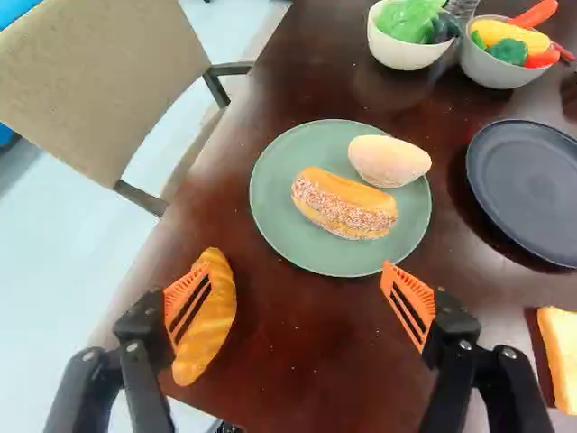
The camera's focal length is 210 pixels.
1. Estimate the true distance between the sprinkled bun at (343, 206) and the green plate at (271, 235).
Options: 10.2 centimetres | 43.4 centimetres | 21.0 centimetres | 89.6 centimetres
10.2 centimetres
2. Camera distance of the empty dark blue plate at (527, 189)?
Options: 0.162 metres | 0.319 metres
0.319 metres
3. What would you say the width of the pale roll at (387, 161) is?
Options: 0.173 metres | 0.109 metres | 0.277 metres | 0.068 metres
0.068 metres
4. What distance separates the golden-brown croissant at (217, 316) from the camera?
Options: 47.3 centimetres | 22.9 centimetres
22.9 centimetres
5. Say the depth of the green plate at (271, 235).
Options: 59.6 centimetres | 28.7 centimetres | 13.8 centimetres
28.7 centimetres
